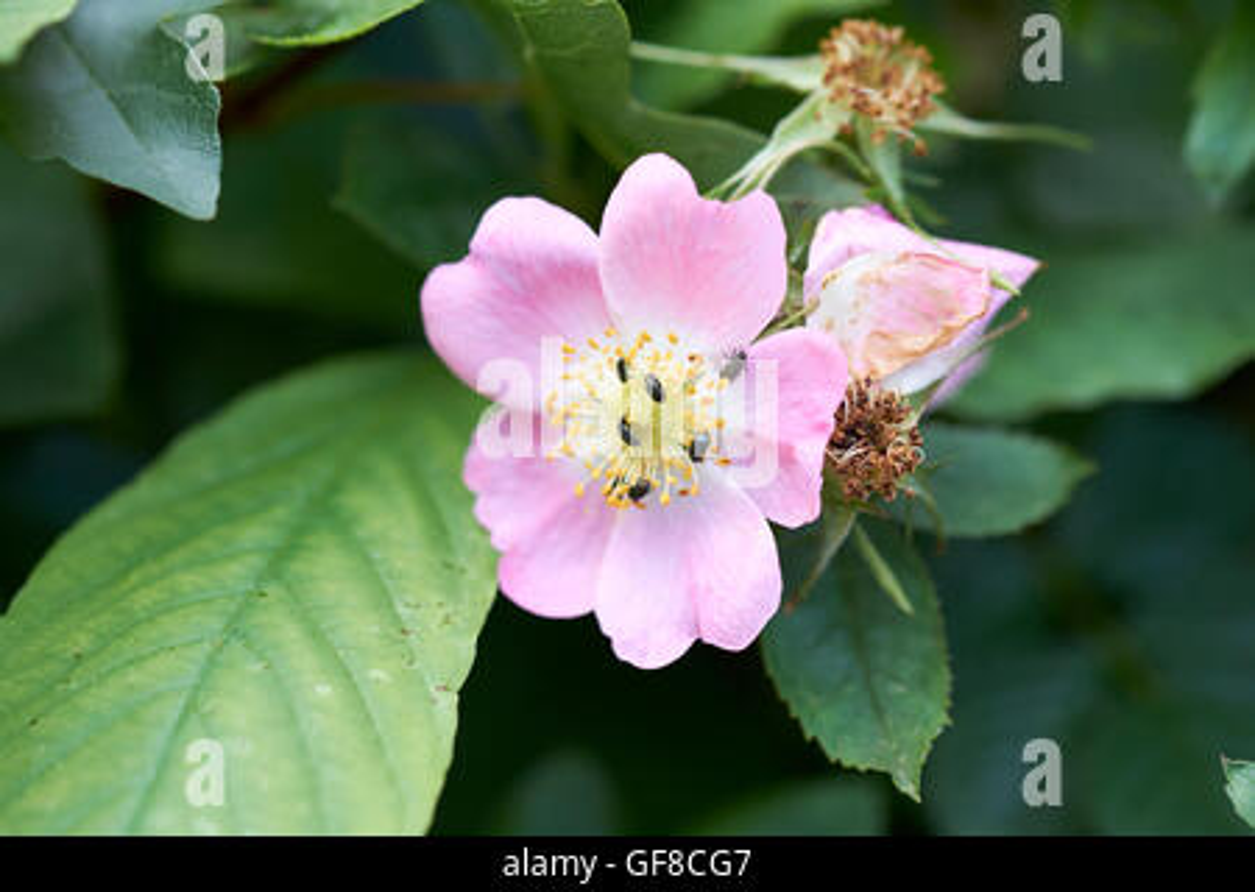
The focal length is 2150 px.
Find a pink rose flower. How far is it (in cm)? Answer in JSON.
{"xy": [640, 408], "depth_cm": 21.5}
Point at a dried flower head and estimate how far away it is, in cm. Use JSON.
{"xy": [879, 76], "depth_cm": 21.5}
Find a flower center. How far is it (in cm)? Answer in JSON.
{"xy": [640, 416], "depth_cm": 21.5}
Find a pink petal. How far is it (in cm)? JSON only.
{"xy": [514, 296], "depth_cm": 20.7}
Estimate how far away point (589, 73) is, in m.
0.213
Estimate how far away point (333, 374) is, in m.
0.259
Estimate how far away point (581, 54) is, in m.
0.211
